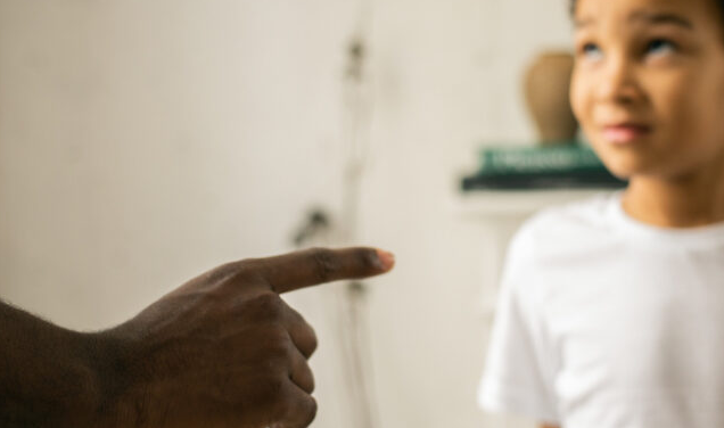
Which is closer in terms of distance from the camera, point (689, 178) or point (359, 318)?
point (689, 178)

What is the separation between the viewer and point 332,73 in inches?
65.0

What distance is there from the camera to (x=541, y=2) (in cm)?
152

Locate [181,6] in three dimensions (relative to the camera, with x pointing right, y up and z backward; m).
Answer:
(-0.40, 0.46, -1.71)

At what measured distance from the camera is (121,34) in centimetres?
174

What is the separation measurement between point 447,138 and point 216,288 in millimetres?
1148

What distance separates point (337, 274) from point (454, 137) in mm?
1117

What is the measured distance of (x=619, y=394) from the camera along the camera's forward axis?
77cm

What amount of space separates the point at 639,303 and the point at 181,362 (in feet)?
1.72

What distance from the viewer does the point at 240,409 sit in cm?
48

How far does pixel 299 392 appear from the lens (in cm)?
50

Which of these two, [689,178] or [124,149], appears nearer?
[689,178]

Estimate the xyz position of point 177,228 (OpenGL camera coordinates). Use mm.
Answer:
(-418, -33, -1728)

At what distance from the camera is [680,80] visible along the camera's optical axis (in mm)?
706

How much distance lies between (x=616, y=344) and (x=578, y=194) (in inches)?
20.3

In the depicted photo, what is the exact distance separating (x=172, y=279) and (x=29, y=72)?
58cm

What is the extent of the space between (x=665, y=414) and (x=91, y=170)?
1.41 metres

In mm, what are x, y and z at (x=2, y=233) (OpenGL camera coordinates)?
(-835, -48, -1803)

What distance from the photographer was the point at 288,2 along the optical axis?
1.67 meters

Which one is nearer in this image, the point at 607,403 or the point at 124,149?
the point at 607,403

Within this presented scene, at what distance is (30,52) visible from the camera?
5.83 feet
